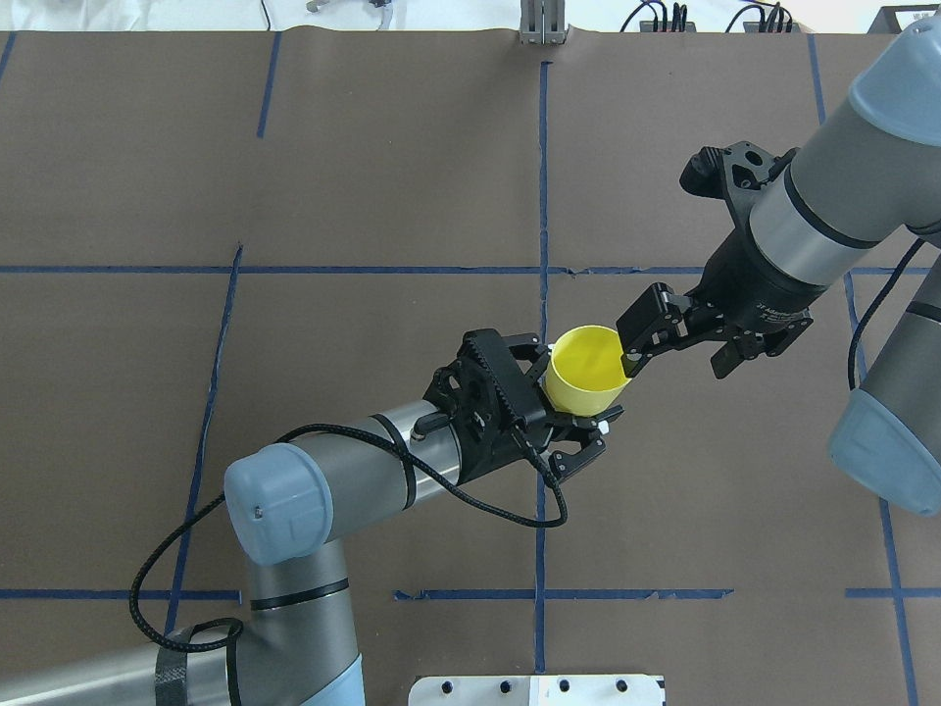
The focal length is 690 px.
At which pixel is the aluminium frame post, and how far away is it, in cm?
(541, 22), 99.1 cm
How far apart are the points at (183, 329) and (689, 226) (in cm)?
66.6
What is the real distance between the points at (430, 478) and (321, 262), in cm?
49.5
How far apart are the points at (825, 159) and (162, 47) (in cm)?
103.9
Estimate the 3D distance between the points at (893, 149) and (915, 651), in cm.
60.8
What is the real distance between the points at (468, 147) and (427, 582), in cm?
58.4
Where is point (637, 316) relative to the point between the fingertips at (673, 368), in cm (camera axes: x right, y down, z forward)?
-4.1, -4.1, -8.3
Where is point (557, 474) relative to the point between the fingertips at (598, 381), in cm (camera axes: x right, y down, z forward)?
-3.9, 7.2, -8.9
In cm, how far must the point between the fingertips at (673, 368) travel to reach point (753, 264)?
16.7
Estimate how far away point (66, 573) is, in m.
0.758
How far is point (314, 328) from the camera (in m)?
0.864
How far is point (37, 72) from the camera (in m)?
1.012
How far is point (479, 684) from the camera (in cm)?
70.7
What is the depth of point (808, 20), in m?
1.164
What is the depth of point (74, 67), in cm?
101.6
